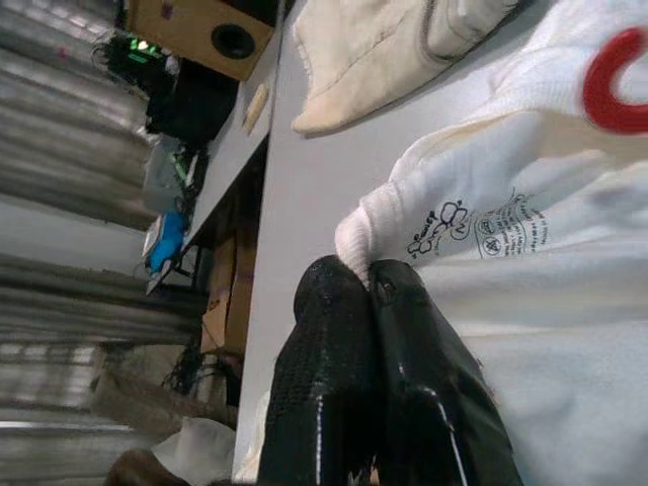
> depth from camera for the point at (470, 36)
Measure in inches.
Around 13.4 inches.
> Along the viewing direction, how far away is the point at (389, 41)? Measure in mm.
Around 452 millimetres.
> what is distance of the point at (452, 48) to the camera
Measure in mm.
Around 357 millimetres.
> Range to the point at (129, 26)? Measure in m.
Around 0.968 metres.
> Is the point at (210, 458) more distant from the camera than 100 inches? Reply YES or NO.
NO.
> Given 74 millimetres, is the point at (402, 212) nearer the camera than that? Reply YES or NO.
NO.
